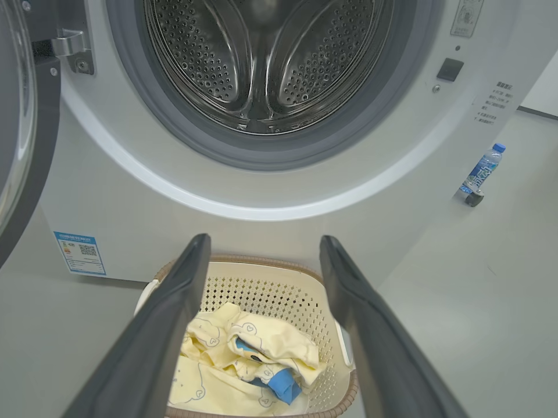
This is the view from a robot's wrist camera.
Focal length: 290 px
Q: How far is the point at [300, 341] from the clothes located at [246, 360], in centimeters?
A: about 8.4 centimeters
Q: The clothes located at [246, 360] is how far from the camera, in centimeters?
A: about 41.5 centimeters
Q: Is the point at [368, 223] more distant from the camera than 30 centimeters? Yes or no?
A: yes
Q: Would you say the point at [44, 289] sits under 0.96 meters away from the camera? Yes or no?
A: yes
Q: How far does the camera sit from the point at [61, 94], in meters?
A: about 0.290 meters
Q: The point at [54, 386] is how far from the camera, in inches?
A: about 15.4 inches
